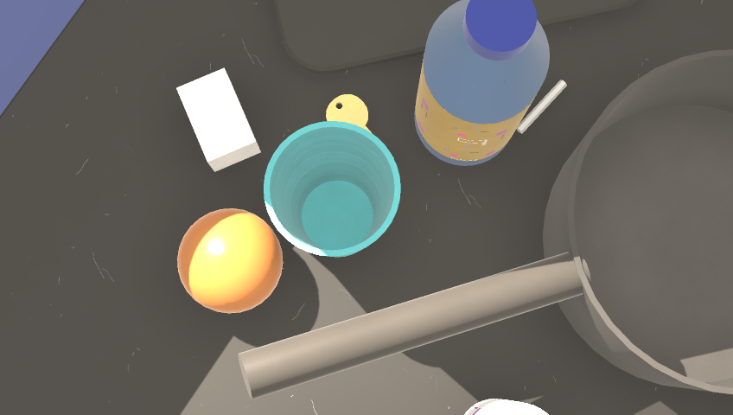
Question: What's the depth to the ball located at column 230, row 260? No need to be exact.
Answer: 580mm

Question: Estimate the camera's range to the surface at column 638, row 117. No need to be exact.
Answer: 645mm

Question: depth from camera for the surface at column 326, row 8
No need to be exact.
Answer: 649mm

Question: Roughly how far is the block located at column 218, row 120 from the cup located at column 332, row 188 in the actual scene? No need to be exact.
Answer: 76mm

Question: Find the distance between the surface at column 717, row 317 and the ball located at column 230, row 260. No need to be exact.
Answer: 273mm

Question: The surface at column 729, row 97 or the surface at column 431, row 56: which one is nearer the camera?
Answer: the surface at column 431, row 56

